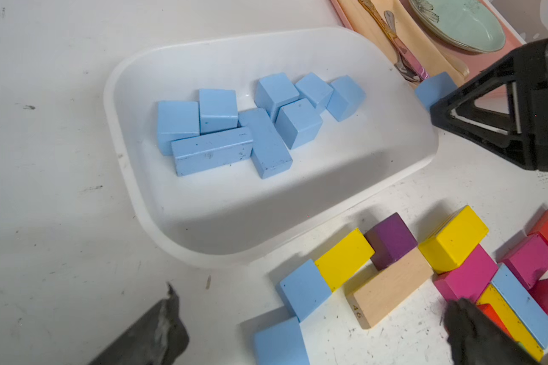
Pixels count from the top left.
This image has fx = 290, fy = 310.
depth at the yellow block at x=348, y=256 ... 22.7 cm
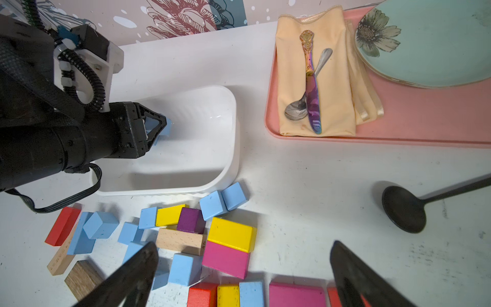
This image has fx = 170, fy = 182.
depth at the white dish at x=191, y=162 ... 30.9 cm
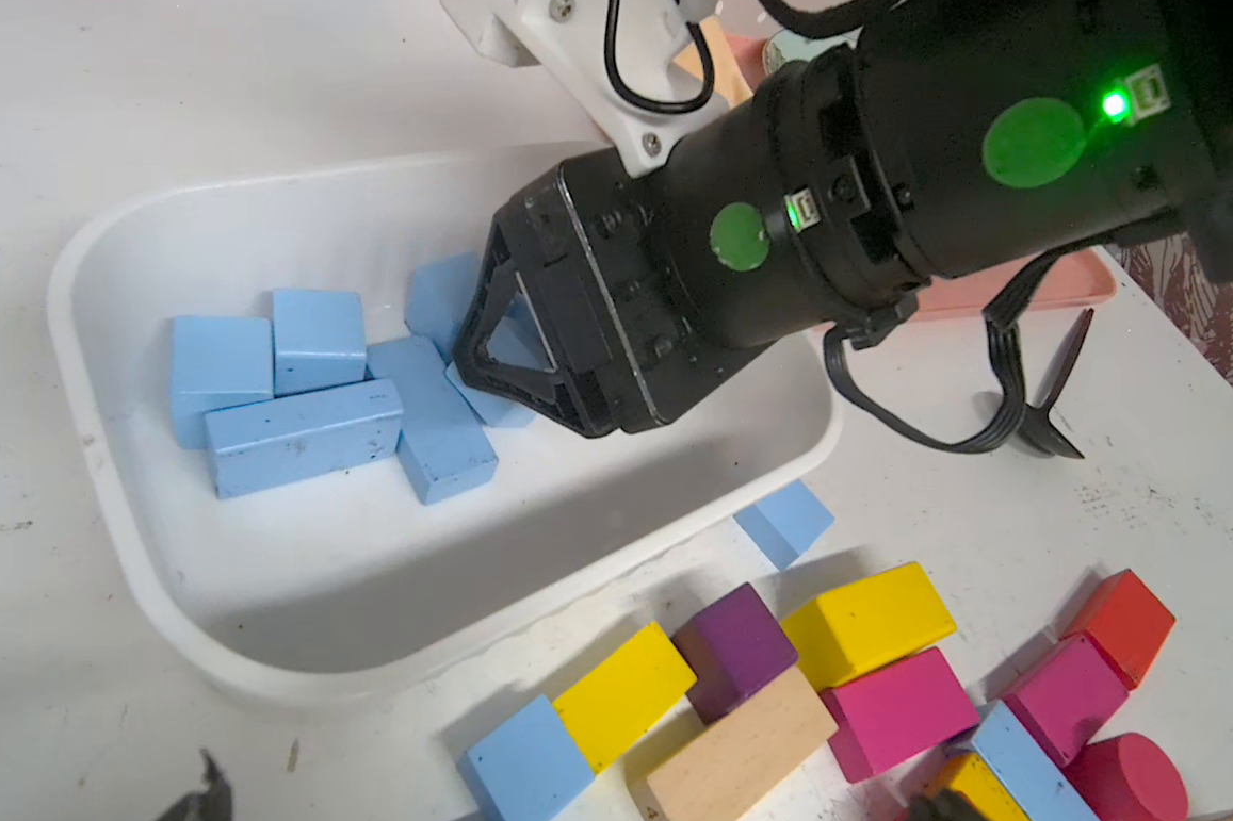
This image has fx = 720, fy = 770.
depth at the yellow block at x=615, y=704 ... 23.2 cm
